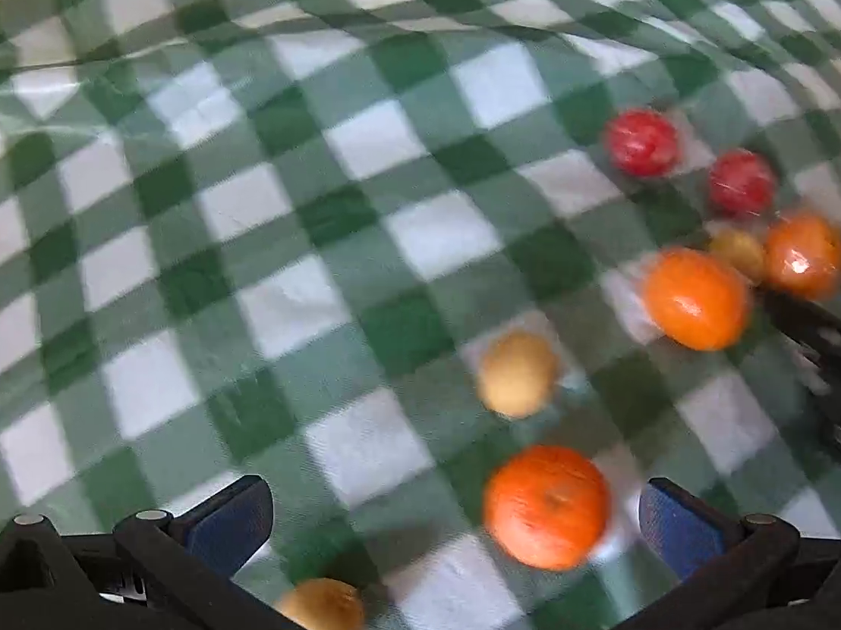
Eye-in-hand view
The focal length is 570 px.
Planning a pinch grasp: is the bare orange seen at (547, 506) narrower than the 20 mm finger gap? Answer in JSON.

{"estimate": false}

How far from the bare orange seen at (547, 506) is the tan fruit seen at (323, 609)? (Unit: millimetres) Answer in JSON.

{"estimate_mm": 72}

